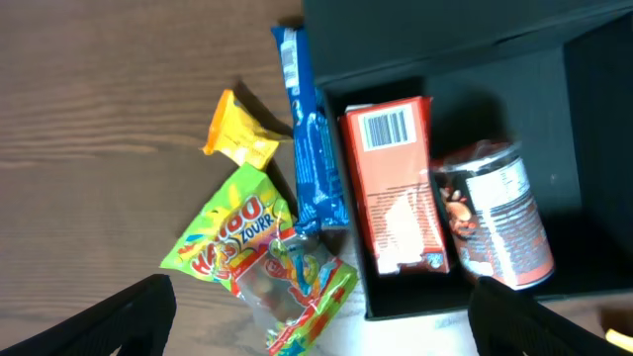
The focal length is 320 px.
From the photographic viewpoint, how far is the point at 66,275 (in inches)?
15.19

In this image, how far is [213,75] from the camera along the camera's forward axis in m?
0.32

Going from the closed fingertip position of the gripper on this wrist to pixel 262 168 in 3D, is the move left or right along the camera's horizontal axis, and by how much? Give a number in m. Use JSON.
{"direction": "left", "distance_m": 0.051}

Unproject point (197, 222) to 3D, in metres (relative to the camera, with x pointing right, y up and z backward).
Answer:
(-0.118, -0.043, -0.312)

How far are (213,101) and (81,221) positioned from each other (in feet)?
0.72

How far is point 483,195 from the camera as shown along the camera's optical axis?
221 mm

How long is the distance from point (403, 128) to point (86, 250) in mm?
383

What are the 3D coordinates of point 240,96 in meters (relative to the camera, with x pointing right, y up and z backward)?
(-0.077, 0.081, -0.316)

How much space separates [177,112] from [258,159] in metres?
0.11

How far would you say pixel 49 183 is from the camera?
0.37m

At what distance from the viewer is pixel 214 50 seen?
313mm

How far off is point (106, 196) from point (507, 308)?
0.40 metres

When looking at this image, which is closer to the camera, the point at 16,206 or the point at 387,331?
the point at 387,331

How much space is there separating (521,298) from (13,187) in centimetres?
51.4

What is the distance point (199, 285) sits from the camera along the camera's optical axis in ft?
1.17

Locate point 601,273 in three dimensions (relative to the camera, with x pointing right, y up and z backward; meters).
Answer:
(0.201, -0.068, -0.226)

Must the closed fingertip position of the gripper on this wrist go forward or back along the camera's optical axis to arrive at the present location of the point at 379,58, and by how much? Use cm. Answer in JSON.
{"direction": "forward", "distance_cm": 11.8}

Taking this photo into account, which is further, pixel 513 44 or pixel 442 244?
pixel 442 244

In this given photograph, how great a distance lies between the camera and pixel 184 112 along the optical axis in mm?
328

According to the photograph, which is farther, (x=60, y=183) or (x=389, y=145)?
(x=60, y=183)

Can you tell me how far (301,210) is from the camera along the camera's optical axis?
0.29m

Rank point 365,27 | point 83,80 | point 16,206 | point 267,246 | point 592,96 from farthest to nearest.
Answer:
point 16,206 → point 83,80 → point 267,246 → point 592,96 → point 365,27

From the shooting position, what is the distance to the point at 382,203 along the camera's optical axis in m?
0.26

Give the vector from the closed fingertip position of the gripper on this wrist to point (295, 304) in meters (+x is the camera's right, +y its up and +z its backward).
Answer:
(-0.021, -0.080, -0.196)

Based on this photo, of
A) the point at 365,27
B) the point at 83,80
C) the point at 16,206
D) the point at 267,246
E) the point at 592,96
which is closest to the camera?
the point at 365,27

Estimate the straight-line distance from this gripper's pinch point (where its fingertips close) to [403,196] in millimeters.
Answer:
169

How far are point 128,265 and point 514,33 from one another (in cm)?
42.7
